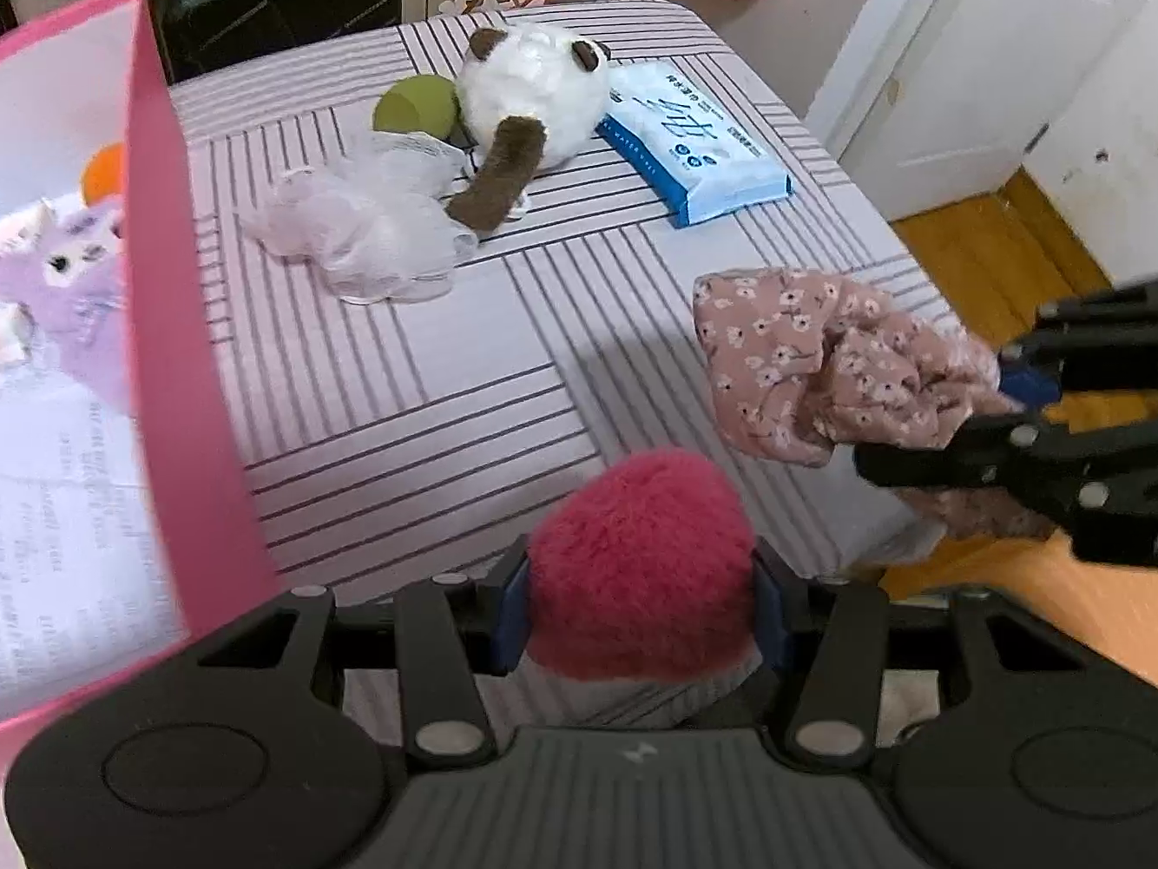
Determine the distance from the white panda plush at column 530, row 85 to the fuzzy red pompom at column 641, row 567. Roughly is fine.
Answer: 21 centimeters
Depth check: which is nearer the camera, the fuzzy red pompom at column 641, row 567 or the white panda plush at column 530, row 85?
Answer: the fuzzy red pompom
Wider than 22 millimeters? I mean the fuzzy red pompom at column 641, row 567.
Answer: yes
